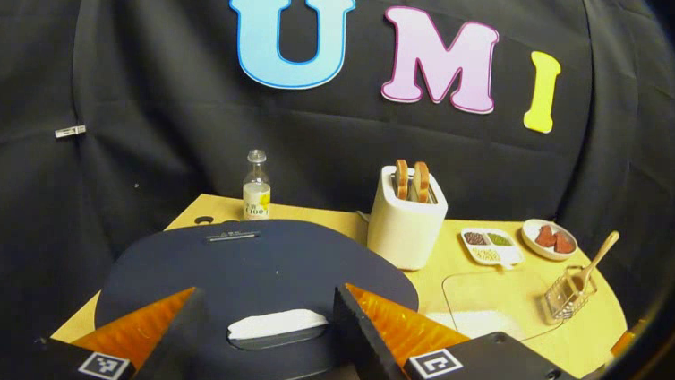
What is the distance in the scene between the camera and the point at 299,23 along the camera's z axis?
2.067ft

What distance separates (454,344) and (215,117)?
760mm

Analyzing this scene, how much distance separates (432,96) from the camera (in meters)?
0.740

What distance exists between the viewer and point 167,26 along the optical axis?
565mm

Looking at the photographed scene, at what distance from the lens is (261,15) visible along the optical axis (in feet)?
1.992

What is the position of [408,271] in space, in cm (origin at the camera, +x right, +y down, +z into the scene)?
(15.4, 18.8, 56.0)

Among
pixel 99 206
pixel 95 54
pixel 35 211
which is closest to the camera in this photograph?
pixel 35 211

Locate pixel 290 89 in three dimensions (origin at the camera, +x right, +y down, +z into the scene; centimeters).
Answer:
(-11.3, -29.7, 69.4)

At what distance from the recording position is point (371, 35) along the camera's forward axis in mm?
663

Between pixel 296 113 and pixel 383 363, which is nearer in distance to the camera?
pixel 383 363

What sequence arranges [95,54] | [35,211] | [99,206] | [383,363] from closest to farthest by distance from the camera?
[383,363] < [35,211] < [95,54] < [99,206]

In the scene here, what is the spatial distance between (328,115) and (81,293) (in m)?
1.047

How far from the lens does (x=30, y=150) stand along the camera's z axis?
0.410m

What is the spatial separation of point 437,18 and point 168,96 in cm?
81.8

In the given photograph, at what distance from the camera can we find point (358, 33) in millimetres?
657

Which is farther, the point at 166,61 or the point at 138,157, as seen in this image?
the point at 138,157

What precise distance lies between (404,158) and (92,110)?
37.33 inches

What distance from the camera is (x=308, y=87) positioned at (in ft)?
2.288

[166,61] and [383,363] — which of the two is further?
[166,61]

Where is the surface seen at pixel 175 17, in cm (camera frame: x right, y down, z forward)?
(-42.2, -55.2, 56.3)

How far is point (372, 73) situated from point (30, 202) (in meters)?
1.028

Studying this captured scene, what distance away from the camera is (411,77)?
28.18 inches

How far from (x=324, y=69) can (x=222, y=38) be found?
0.294 meters
